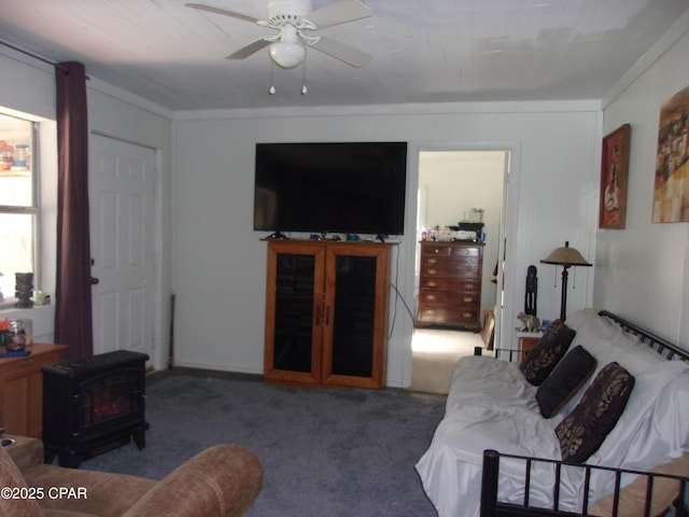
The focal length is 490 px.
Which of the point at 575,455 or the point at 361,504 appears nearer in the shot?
the point at 575,455

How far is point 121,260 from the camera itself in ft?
13.8

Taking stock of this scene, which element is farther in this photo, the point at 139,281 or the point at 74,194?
the point at 139,281

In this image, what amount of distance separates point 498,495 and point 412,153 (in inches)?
119

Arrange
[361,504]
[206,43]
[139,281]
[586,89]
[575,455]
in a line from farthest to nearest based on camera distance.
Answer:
[139,281] → [586,89] → [206,43] → [361,504] → [575,455]

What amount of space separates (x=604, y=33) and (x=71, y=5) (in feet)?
9.28

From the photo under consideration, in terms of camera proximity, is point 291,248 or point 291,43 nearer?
point 291,43

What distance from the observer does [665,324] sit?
8.37ft

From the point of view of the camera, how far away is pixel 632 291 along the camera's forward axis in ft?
10.1

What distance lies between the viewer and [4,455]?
3.48 ft

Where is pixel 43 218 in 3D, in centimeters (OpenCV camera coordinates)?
(-213, -29, 347)

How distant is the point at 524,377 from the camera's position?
3.14 metres

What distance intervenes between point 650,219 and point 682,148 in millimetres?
558

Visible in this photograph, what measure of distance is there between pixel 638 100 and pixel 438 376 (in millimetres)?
2903

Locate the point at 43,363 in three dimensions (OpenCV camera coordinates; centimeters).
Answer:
(-180, 63, 293)

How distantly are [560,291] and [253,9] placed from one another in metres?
3.22

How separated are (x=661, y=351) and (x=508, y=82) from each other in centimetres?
212

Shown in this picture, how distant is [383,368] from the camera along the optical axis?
4.25 m

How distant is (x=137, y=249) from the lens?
14.5 ft

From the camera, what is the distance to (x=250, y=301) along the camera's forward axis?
4.76 meters

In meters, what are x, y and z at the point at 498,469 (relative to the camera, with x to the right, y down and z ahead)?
(0.60, 0.82, 1.91)

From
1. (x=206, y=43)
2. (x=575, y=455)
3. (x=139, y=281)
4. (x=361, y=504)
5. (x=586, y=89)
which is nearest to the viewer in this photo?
(x=575, y=455)

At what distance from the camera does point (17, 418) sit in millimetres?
2766
